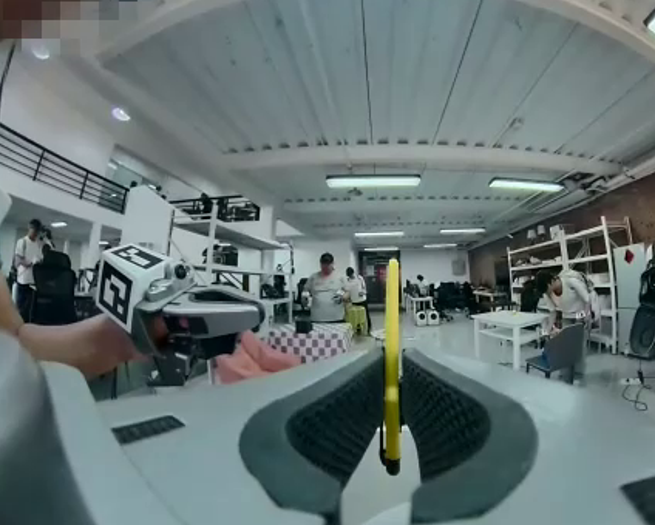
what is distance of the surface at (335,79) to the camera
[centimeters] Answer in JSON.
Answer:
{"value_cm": 177.9}
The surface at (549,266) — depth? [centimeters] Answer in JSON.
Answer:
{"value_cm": 346.4}
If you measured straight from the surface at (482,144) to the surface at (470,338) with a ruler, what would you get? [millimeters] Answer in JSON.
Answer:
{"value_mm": 4081}
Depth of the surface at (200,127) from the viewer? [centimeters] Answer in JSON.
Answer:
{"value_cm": 264.3}
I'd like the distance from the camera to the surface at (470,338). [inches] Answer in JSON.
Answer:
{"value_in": 175.0}
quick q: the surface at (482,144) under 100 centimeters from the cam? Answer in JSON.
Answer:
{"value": false}
